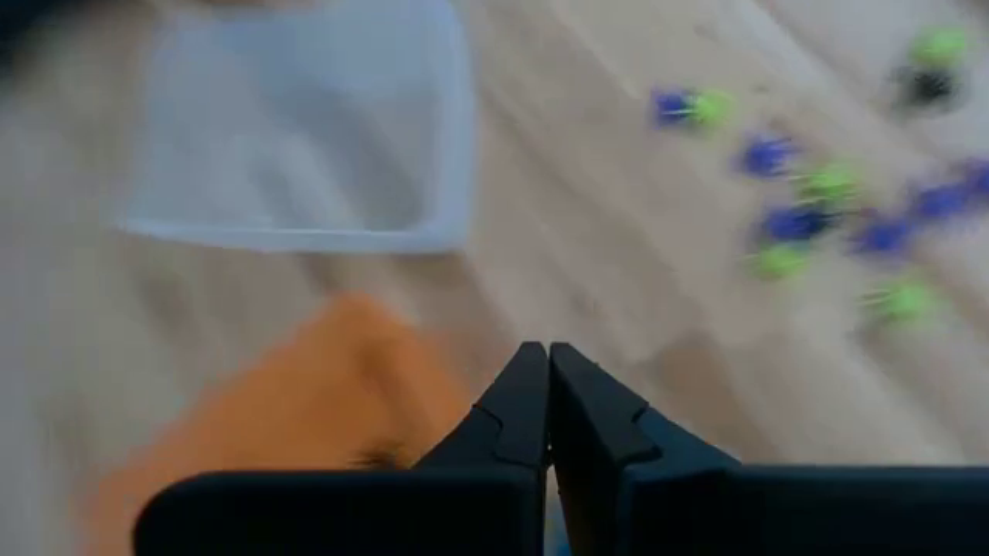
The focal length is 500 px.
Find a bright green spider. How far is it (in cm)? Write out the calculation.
Pixel: (901, 301)
Edge pixels: (900, 278), (900, 320)
Span in the image = 320 − 278 = 42 px
Real span ≈ 2.1 cm
Distance = focal length × real span ÷ span in the image = 500 × 2.1 ÷ 42 = 25.0 cm
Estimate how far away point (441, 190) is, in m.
0.305
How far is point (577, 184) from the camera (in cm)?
28.9
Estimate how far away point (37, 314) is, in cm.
35.3
